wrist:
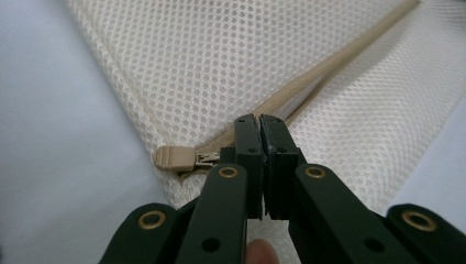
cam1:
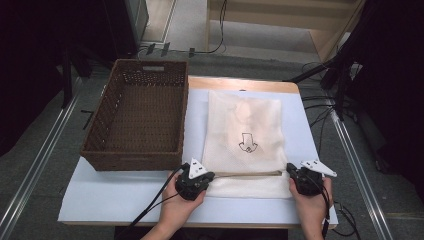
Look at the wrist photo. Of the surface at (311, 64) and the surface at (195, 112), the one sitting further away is the surface at (311, 64).
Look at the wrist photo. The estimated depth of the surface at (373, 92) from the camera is 0.188 meters.
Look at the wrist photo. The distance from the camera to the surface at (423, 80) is 0.205 meters.
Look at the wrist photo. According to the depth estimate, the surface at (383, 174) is 0.158 meters from the camera.
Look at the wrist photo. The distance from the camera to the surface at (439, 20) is 0.236 meters.
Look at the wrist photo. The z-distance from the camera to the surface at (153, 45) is 0.162 meters.
